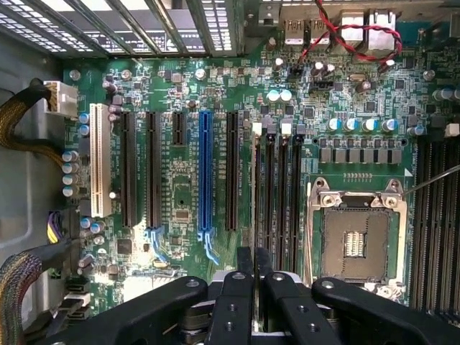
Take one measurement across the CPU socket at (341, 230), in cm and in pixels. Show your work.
Real size ~ 7.6 cm
Opposite edges: (306, 230), (405, 232)
Size in the image = sqrt((405 - 306)**2 + (232 - 230)**2) = 99 px
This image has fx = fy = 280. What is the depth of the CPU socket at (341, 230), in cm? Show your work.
Distance = focal length * real size / size in the image = 280 * 7.6 / 99 = 21.5 cm
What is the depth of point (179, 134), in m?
0.208
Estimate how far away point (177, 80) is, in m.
0.214
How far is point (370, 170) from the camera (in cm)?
21.3
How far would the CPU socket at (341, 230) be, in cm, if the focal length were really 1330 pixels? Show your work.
Distance = focal length * real size / size in the image = 1330 * 7.6 / 99 = 102.1 cm
